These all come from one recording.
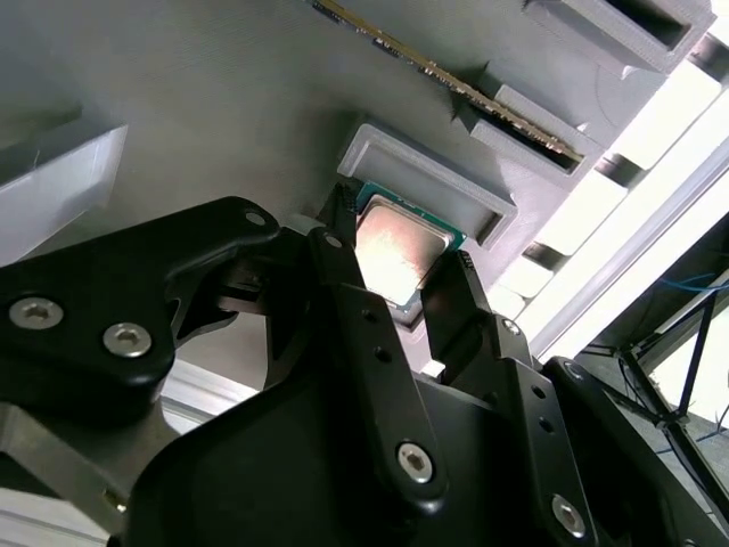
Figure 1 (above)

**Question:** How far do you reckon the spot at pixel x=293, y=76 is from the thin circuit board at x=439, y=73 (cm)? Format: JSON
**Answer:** {"result_cm": 4.8}

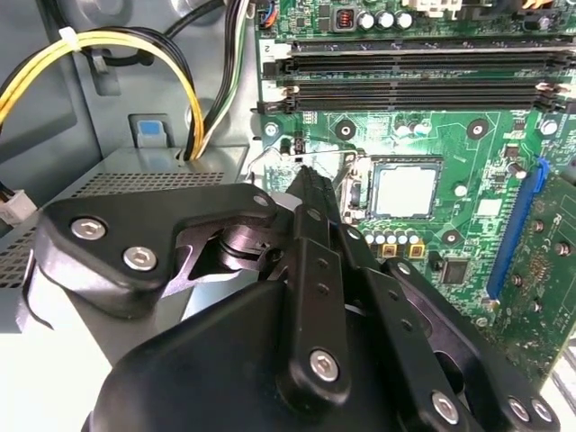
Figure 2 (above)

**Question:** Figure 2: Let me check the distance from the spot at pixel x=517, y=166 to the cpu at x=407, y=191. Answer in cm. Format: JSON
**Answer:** {"result_cm": 6.4}

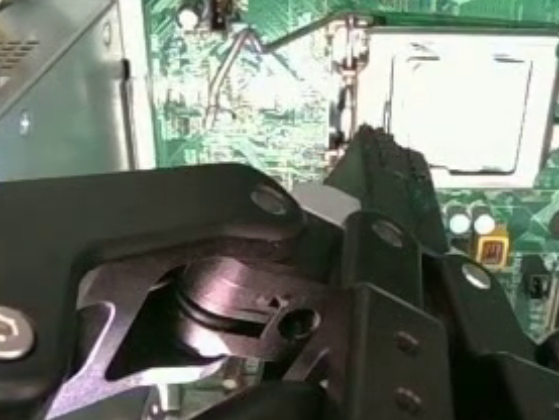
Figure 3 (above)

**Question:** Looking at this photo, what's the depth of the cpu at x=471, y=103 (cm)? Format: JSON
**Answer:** {"result_cm": 21.6}

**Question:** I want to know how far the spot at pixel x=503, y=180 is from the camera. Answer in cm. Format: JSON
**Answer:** {"result_cm": 22.7}

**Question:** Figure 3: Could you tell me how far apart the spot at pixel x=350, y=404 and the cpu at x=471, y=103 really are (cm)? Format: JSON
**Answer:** {"result_cm": 15.1}

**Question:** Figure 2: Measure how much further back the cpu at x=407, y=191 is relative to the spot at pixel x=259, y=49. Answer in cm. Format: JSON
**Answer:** {"result_cm": 3.3}

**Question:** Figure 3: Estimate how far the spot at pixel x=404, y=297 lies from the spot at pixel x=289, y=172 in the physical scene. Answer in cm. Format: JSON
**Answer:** {"result_cm": 13.1}

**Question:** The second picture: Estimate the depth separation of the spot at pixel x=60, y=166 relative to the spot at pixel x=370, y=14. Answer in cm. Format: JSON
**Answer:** {"result_cm": 3.5}

